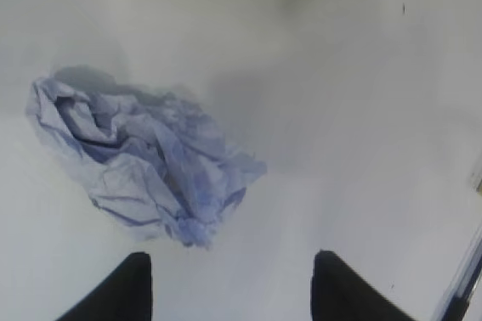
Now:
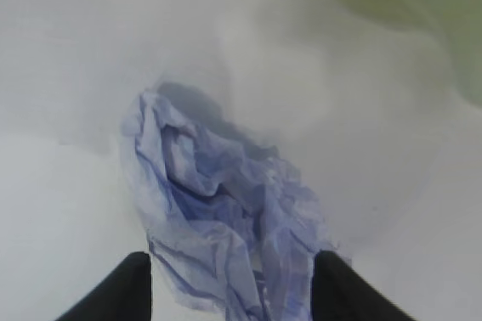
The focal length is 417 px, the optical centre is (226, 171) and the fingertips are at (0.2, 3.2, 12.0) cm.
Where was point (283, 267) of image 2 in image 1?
[185, 171]
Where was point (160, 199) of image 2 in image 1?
[71, 153]
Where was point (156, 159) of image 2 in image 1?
[60, 125]
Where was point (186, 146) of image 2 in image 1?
[83, 109]
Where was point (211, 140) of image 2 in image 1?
[107, 101]
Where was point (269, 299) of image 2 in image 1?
[188, 202]
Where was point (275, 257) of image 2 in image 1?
[177, 166]
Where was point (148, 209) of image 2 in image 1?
[69, 166]
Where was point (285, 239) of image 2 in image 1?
[178, 149]
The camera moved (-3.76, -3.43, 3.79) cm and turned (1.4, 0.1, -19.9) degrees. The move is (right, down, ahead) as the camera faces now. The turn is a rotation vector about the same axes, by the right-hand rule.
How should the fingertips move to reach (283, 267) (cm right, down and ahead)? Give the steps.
In image 1: (185, 171)
Lens distortion: small
With the camera's turn undone = (185, 171) rotated by (-1.4, -0.1, 19.9) degrees = (185, 167)
Shift in y = 167 - 267 = -100 px
Pixels from centre = 167 - 171 = -4 px
Depth = (focal length * move down - pixels from centre * move ahead) / shift = (417 * (-3.43) - (-4) * 3.79) / (-100) = (-1430.31 - (-15.16)) / (-100) = -1415.15 / (-100) = 14.2 cm
Right of the camera = (x - centre x) * depth / focal length = (283 - 226) * 14.2 / 417 = 1.9 cm
Down from the camera = (y - centre y) * depth / focal length = (267 - 171) * 14.2 / 417 = 3.3 cm
From the fingertips = (right, down, depth) - fingertips = (1.9, 3.3, 14.2) - (0.2, 3.2, 12.0) = (1.7, 0.1, 2.2) cm
Would the fingertips close on that exact spot? no
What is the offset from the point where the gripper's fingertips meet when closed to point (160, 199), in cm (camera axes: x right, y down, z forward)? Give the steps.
In image 1: (71, 153)
Lens distortion: small
With the camera's turn undone = (71, 153) rotated by (-1.4, -0.1, 19.9) degrees = (84, 111)
Shift in y = 111 - 199 = -88 px
Pixels from centre = 111 - 171 = -60 px
Depth = (focal length * move down - pixels from centre * move ahead) / shift = (417 * (-3.43) - (-60) * 3.79) / (-88) = (-1430.31 - (-227.4)) / (-88) = -1202.91 / (-88) = 13.7 cm
Right of the camera = (x - centre x) * depth / focal length = (160 - 226) * 13.7 / 417 = -2.2 cm
Down from the camera = (y - centre y) * depth / focal length = (199 - 171) * 13.7 / 417 = 0.9 cm
From the fingertips = (right, down, depth) - fingertips = (-2.2, 0.9, 13.7) - (0.2, 3.2, 12.0) = (-2.4, -2.3, 1.7) cm
Would the fingertips close on that exact spot? no
